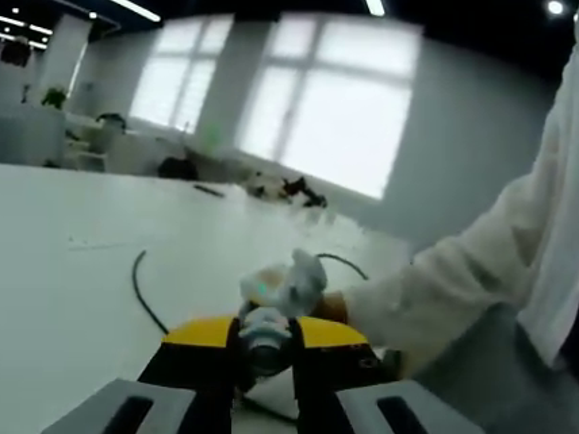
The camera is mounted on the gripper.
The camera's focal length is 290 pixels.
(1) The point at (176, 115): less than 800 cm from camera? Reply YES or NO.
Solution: YES
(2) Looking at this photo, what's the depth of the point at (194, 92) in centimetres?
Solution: That's 324 cm.
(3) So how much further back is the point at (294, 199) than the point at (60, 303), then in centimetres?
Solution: Roughly 163 cm.
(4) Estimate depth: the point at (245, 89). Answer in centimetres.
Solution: That's 296 cm.
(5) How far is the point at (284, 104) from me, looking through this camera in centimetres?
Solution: 278 cm from the camera.
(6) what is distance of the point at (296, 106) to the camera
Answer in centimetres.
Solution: About 273 cm.
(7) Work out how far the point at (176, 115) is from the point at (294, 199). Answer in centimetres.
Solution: I get 240 cm.
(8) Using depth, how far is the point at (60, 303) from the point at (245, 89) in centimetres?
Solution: I'd say 308 cm.
